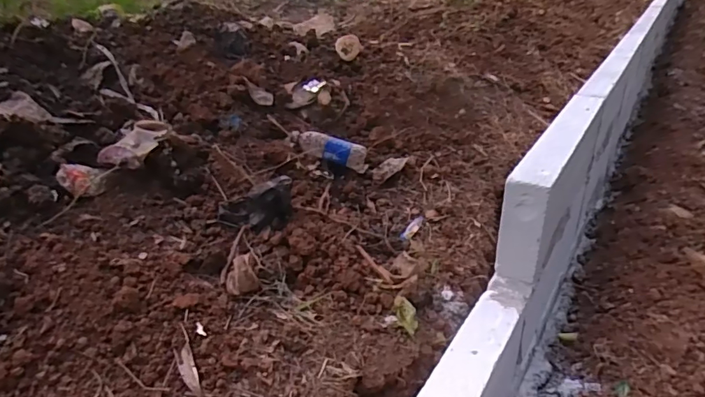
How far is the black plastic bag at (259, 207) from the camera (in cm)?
100.5
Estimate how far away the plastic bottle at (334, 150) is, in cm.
127.3
